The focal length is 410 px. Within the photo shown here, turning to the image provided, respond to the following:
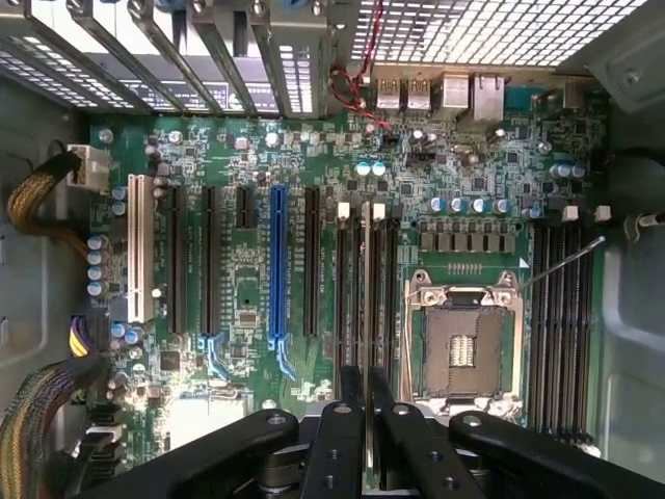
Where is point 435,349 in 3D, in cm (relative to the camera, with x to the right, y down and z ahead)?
(6.5, 6.0, 25.5)

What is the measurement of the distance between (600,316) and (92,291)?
0.314 metres

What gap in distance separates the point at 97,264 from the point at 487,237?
0.775 ft

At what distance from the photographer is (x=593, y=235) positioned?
0.837 ft

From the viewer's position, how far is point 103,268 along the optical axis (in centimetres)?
24.3

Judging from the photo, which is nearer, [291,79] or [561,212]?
[291,79]

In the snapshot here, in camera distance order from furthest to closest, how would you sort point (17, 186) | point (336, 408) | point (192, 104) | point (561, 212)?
point (561, 212) > point (192, 104) > point (17, 186) > point (336, 408)

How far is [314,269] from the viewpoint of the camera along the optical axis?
248 mm

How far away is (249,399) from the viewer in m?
0.255

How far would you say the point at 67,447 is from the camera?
24.5 centimetres

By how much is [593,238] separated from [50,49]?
30.1 centimetres

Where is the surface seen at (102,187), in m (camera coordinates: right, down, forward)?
(-0.135, -0.039, 0.239)

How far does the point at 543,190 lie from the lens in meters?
0.256

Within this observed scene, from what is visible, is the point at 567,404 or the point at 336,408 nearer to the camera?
the point at 336,408

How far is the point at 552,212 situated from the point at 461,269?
0.219 feet

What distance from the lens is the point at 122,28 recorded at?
0.149 meters

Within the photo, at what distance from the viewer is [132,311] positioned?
23.5cm
